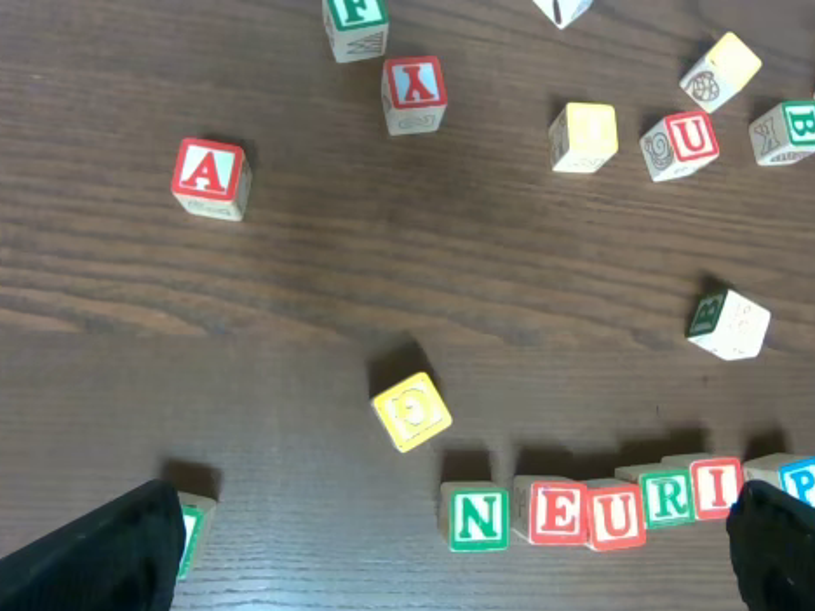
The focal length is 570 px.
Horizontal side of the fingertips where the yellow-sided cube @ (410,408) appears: left
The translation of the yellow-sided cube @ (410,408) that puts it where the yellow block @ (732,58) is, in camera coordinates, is 194 mm to the right, 205 mm up and 69 mm forward.
